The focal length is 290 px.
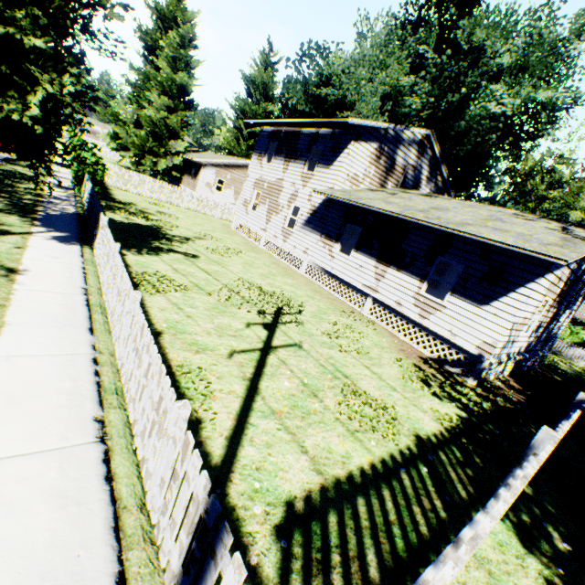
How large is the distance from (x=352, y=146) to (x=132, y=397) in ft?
50.5

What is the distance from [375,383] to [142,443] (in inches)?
224

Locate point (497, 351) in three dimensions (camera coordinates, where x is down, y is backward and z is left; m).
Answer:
(1.97, -9.77, -6.85)

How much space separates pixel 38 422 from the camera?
3340 mm

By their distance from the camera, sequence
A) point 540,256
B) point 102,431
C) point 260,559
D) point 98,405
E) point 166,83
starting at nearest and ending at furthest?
point 260,559 < point 102,431 < point 98,405 < point 540,256 < point 166,83

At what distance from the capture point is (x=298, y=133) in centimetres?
1862

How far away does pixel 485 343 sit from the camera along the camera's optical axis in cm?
966

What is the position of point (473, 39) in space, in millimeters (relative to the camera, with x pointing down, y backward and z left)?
(-23951, -27719, -17108)

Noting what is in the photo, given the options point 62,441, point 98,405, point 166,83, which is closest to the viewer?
point 62,441

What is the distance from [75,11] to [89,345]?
264 inches

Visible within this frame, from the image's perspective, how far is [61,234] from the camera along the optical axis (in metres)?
9.07

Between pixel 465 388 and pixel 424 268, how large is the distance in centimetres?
454

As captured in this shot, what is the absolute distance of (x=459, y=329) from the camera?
10.3 m

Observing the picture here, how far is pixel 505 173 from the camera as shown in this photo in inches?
1512

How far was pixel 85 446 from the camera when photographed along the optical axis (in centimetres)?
328

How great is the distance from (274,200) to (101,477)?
18.7 metres

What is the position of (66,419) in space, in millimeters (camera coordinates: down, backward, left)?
(1515, -3500, 2707)

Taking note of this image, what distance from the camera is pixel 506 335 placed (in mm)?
9570

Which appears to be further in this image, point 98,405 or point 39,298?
point 39,298

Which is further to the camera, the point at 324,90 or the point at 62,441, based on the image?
the point at 324,90

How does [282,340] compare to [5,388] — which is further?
[282,340]

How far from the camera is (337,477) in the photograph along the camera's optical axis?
426 centimetres

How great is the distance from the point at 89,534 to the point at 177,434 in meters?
1.15
